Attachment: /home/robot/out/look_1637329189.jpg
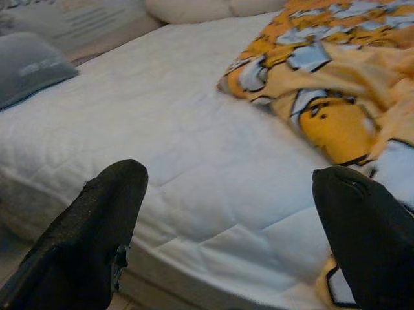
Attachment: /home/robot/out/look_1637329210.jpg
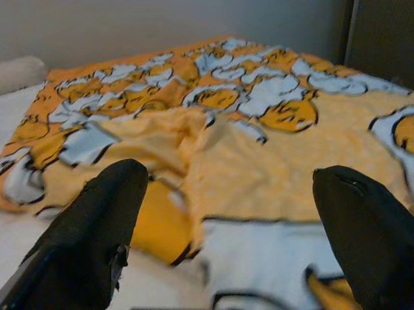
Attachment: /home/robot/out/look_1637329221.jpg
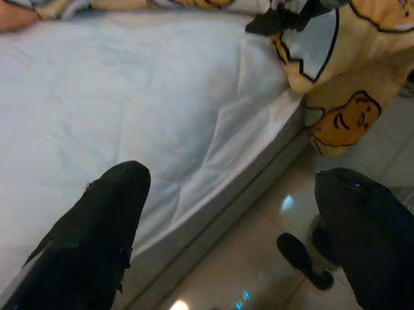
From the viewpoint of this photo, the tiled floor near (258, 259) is eighty-two centimetres away.
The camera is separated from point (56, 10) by thirty-eight centimetres.
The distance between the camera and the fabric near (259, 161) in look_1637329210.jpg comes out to thirty-eight centimetres.
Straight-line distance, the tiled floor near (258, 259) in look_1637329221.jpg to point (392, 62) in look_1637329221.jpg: sixty-three centimetres.
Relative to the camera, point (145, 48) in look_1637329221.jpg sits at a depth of thirty-six centimetres.
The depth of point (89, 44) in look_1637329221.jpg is thirty-seven centimetres.
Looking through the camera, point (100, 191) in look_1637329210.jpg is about seven centimetres away.
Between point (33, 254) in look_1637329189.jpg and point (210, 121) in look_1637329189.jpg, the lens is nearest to point (33, 254) in look_1637329189.jpg.
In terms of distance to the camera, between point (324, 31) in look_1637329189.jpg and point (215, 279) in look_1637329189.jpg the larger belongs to point (324, 31) in look_1637329189.jpg.
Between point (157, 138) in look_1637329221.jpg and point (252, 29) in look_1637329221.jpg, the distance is twenty centimetres.
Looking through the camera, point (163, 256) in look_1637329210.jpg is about twenty-nine centimetres away.
